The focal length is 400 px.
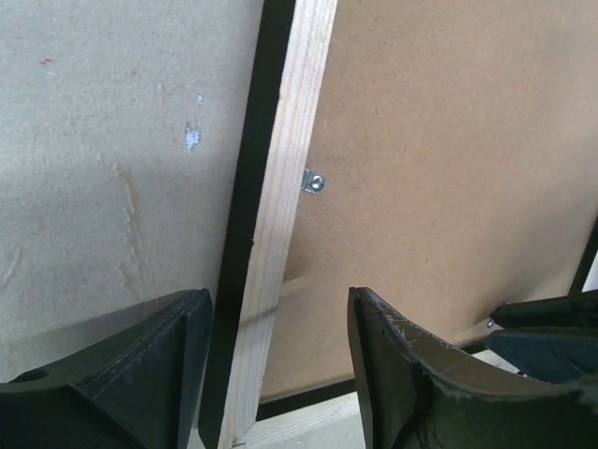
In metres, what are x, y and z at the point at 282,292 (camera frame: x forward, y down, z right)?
(0.165, 0.028, -0.007)

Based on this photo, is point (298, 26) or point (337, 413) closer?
point (298, 26)

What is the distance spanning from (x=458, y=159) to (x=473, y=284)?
90 millimetres

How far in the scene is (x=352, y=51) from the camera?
0.483 ft

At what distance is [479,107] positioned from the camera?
0.651ft

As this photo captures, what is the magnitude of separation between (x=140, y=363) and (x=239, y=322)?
6.4cm

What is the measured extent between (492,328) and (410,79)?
0.204m

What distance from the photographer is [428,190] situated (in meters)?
0.196

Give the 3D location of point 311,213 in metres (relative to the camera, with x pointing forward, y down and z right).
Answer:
(0.161, -0.004, 0.005)

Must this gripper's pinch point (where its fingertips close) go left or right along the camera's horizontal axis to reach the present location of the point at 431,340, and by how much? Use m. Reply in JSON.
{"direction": "right", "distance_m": 0.038}

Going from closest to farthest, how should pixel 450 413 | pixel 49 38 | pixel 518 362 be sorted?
pixel 450 413, pixel 49 38, pixel 518 362

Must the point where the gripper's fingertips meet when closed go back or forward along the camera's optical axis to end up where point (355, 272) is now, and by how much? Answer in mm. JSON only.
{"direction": "forward", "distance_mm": 37}

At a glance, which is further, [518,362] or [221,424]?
[518,362]

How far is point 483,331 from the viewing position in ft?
0.917

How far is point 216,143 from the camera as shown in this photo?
0.137 metres

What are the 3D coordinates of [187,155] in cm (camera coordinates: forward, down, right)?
(13.2, -2.3, -3.7)

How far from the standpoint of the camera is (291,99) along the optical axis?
0.427 feet

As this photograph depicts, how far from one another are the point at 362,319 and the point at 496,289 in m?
0.182

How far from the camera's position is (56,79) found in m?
0.107

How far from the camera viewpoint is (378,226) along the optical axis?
0.604 feet

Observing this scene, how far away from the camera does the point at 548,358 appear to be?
228 mm

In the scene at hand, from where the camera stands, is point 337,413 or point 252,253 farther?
point 337,413

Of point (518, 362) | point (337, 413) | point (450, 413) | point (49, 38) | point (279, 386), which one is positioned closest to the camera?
point (450, 413)

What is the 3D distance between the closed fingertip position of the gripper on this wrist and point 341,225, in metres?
0.043

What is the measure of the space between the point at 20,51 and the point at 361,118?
11.1cm

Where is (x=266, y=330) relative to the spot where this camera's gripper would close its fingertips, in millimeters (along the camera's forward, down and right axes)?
(6, 14, -5)

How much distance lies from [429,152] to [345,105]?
0.057 meters
